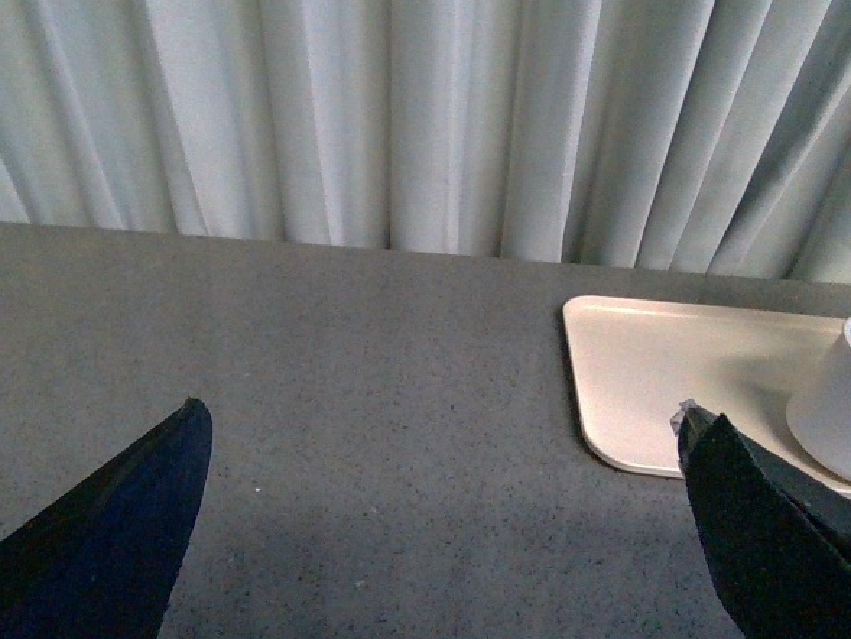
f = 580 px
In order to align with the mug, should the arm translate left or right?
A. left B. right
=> B. right
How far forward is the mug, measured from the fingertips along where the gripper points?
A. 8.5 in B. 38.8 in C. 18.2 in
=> A. 8.5 in
